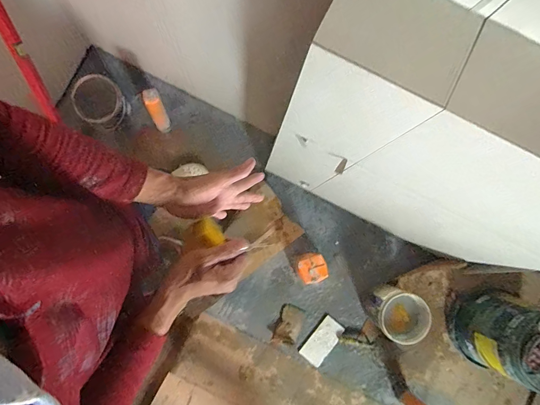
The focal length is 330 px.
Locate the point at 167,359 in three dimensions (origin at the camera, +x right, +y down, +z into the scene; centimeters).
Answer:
(-40.0, 61.3, 127.4)

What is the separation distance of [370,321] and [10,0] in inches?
70.21

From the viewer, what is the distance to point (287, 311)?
1335 mm

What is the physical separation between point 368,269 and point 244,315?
547 mm

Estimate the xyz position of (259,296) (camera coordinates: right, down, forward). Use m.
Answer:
(-0.043, 0.381, 1.329)

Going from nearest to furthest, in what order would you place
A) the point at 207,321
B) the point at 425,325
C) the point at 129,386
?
the point at 129,386, the point at 425,325, the point at 207,321

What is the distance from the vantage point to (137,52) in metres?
1.309

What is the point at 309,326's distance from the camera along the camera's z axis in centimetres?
135.5

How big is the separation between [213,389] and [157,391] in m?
0.213

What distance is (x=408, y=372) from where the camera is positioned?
4.536 feet

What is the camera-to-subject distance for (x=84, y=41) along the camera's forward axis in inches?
50.60

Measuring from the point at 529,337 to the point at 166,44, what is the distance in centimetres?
163.7

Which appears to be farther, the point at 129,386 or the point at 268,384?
the point at 268,384

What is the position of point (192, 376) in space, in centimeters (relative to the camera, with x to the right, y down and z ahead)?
(-30.5, 68.6, 128.6)

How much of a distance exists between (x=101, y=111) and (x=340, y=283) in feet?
3.768

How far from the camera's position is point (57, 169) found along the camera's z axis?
374 mm

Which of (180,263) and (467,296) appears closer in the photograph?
(180,263)

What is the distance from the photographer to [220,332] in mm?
1306

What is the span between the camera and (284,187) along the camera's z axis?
1.362 meters

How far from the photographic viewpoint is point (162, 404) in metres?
1.246

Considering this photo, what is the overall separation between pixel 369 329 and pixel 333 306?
0.574 ft

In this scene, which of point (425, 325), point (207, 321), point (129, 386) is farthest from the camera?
point (207, 321)

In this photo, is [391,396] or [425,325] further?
[391,396]
